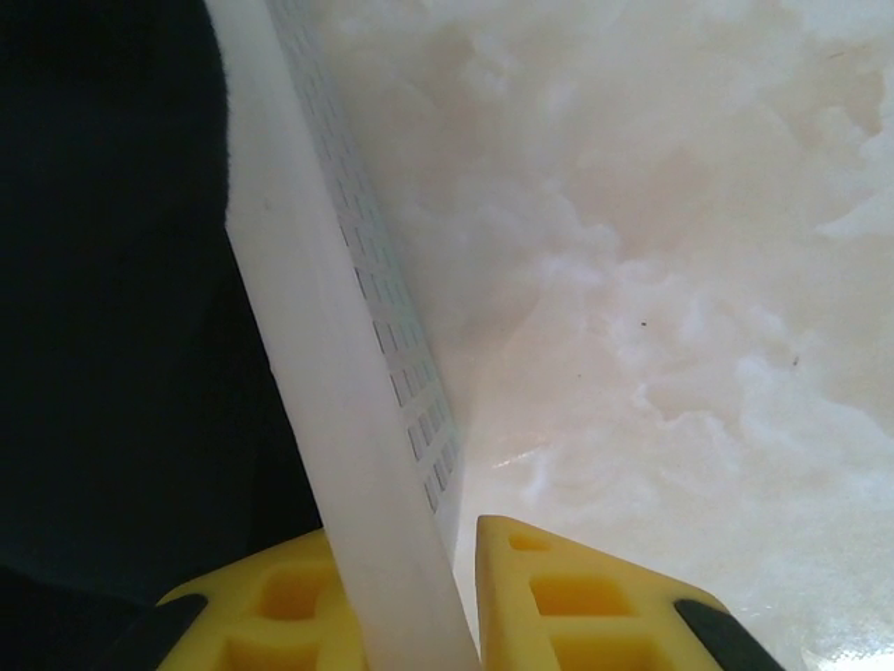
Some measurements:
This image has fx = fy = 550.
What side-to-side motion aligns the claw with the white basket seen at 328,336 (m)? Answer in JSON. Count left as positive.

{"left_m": 0.013}

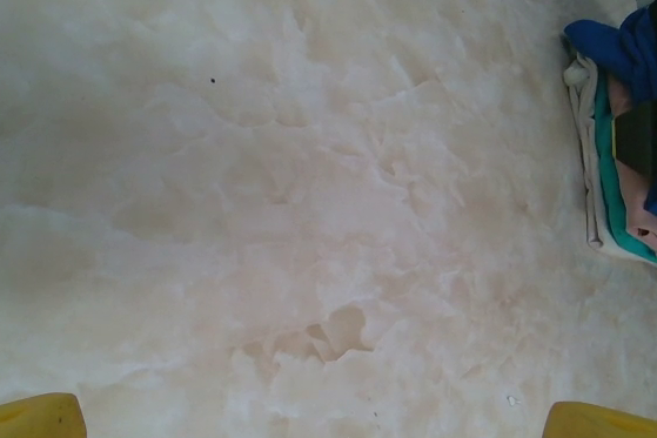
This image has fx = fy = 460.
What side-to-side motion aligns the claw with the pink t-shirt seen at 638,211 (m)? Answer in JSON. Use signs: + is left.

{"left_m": -0.277}

